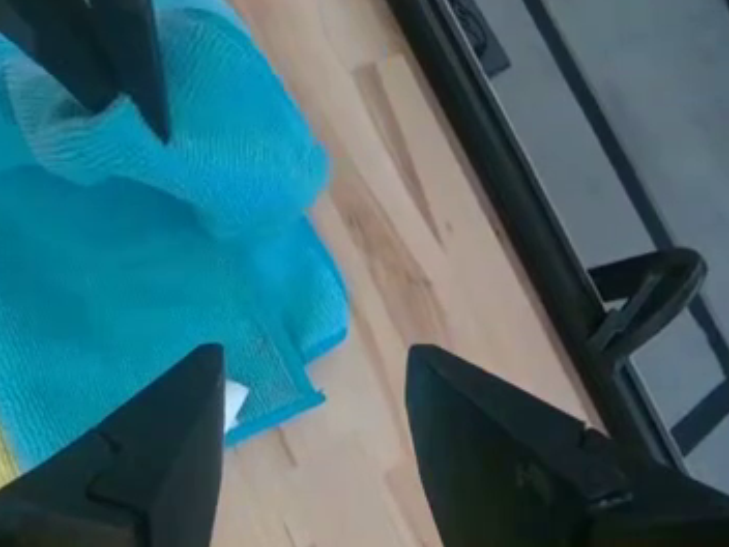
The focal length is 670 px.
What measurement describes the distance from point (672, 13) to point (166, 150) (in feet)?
7.814

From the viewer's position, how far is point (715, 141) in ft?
7.010

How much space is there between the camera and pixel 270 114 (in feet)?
0.620

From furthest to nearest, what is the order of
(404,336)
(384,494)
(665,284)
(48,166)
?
(665,284) → (404,336) → (384,494) → (48,166)

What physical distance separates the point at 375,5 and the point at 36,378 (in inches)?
10.75

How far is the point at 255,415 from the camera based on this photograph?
273 mm

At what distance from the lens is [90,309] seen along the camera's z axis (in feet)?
0.814

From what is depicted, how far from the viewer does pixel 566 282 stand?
1.256 feet

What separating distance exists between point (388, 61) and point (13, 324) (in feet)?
0.800

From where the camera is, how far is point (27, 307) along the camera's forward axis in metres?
0.230

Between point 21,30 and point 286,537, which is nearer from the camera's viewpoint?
point 21,30

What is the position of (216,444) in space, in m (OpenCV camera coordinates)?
(-0.020, 0.023, 0.090)

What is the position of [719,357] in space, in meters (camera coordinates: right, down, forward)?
(0.894, 0.213, 1.882)

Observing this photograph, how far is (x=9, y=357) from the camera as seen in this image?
0.715 ft

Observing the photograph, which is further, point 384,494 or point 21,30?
point 384,494

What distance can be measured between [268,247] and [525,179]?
15.6cm

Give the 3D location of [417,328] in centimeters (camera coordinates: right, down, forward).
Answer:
(2.4, 2.7, 34.1)

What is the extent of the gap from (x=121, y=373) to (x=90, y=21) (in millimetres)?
141

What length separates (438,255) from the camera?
0.359m

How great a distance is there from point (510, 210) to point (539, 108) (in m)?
1.463

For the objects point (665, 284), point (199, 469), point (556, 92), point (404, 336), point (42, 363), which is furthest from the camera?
point (556, 92)

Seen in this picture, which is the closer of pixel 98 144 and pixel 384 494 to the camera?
pixel 98 144

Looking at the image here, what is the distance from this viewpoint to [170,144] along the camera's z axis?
0.552 feet
